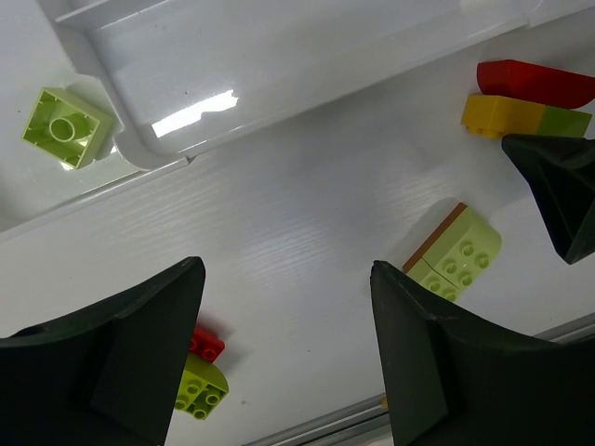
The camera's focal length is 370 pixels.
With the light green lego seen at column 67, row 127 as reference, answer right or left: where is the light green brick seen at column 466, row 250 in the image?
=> right
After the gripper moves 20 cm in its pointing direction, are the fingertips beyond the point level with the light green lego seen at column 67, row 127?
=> Yes.
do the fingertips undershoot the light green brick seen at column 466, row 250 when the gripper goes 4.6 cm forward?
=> Yes.
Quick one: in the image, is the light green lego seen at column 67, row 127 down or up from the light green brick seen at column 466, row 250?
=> up
